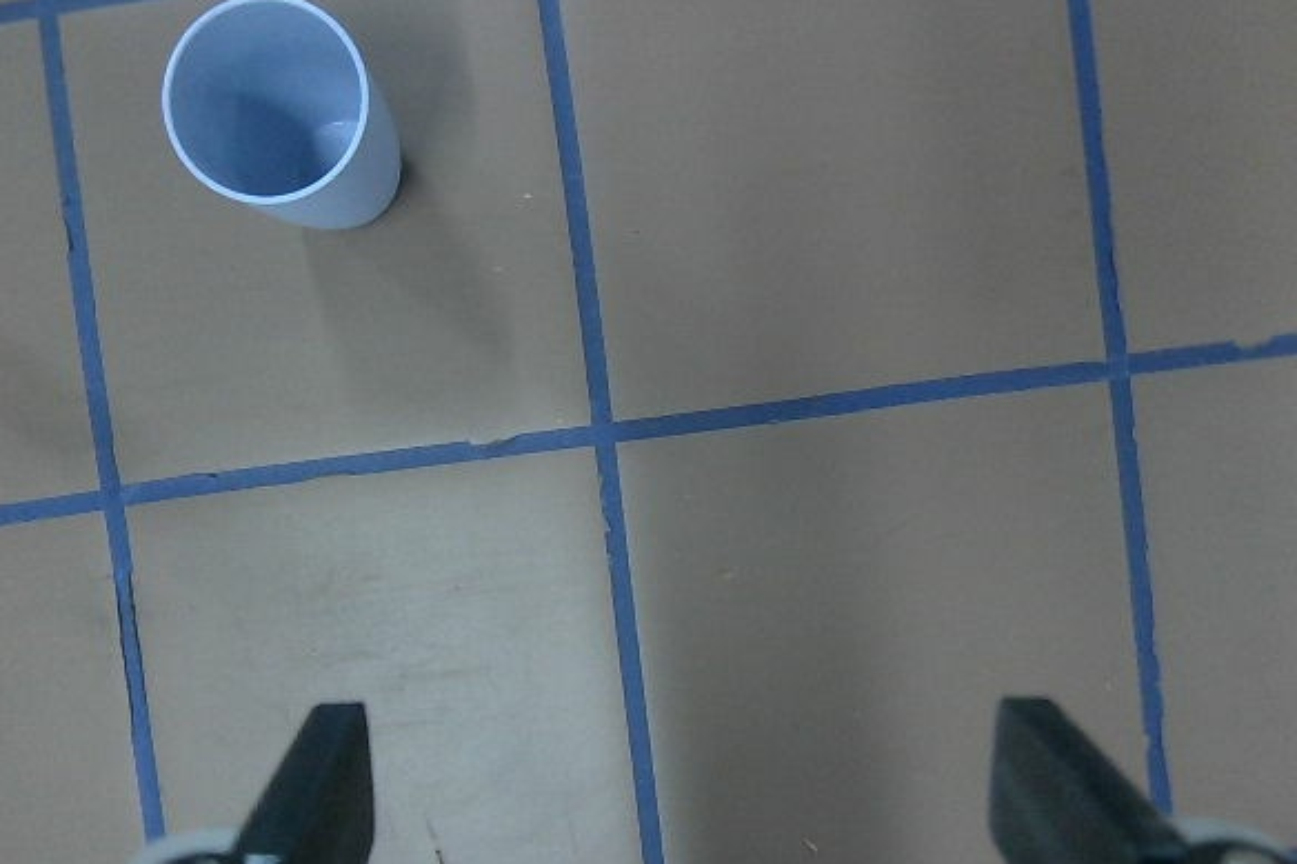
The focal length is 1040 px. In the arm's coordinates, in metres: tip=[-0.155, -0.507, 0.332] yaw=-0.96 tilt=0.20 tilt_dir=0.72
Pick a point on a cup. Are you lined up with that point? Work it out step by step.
Cup: pixel (278, 121)
Going straight down, the gripper lands at: (662, 554)
Error right in the image ≈ -0.170 m
Error up in the image ≈ 0.197 m
Image right, in the arm's axes = (cos(yaw), sin(yaw)) = (cos(-0.96), sin(-0.96)) = (0.574, -0.819)
Image up, in the arm's axes = (-sin(yaw), cos(yaw)) = (0.819, 0.574)
Move = error right · image right + error up · image up = -0.170 · (0.574, -0.819) + 0.197 · (0.819, 0.574) = (0.064, 0.252) m
Goal = tip + move = (-0.155, -0.507) + (0.064, 0.252) = (-0.091, -0.255) m
Length of the move = √(0.064² + 0.252²) = 0.260 m
Lined up (within 0.02 m)? 0.260 ≥ 0.02, so no
